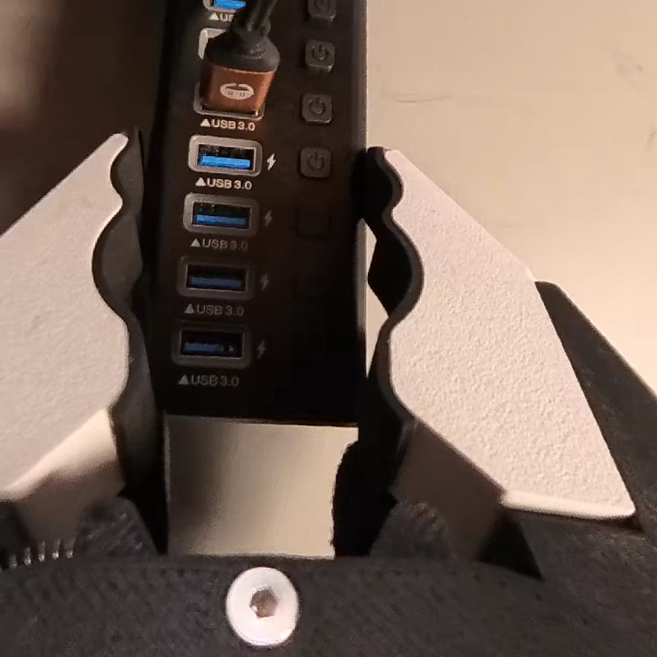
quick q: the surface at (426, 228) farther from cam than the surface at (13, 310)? yes
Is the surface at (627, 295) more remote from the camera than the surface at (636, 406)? yes
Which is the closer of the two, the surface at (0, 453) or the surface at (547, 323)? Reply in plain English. The surface at (0, 453) is nearer.
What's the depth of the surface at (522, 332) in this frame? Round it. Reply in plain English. Roughly 4 inches.
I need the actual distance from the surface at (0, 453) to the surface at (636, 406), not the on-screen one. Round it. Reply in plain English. My estimate is 3 inches.
